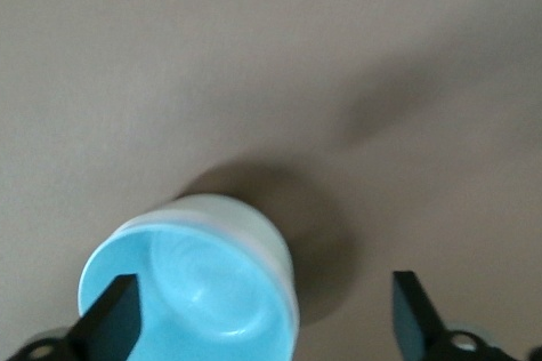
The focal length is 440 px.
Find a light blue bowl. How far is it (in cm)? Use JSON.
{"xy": [210, 262], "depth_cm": 26.4}
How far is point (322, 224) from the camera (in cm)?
26.9
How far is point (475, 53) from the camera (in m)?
0.229
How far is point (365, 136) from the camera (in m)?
0.250
